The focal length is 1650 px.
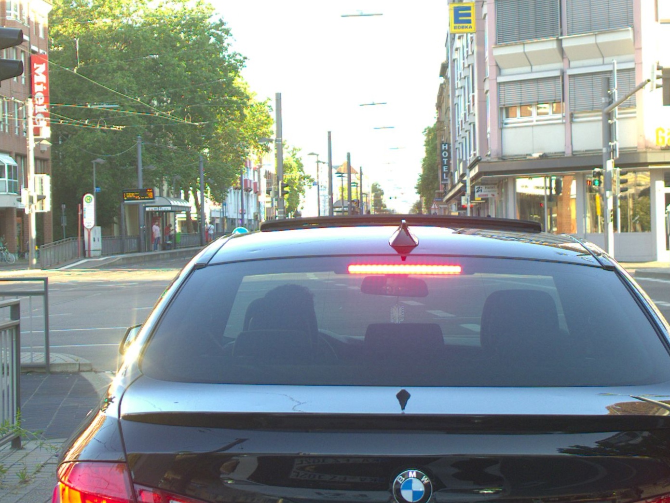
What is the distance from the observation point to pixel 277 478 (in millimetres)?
3406

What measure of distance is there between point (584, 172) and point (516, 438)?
187 feet

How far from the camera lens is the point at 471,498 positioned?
323 centimetres

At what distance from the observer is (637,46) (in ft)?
186

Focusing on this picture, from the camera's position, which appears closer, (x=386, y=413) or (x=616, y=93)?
(x=386, y=413)

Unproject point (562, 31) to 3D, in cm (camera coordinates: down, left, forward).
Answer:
(-785, -817, 5933)

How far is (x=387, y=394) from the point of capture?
3.46m

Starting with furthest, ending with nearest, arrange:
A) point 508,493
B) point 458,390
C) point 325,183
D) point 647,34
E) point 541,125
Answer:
1. point 325,183
2. point 541,125
3. point 647,34
4. point 458,390
5. point 508,493

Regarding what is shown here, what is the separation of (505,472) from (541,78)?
57304 millimetres

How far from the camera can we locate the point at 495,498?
10.8 ft

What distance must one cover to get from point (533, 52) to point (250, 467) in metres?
57.3

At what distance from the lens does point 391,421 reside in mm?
3600

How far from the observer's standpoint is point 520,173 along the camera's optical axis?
60.4m

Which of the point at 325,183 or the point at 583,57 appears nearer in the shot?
the point at 583,57

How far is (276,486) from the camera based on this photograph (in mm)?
3402

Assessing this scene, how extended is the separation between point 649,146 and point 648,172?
1096 mm

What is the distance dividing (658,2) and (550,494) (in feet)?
178

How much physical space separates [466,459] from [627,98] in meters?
51.5

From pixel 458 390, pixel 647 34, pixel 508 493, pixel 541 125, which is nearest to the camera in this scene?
pixel 508 493

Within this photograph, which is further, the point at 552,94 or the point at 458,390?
the point at 552,94

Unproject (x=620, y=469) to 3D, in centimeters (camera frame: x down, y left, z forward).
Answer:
(44, -58, 335)

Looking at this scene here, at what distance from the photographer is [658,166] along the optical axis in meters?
56.2

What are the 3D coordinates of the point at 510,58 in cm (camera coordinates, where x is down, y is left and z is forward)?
(-705, -642, 6066)
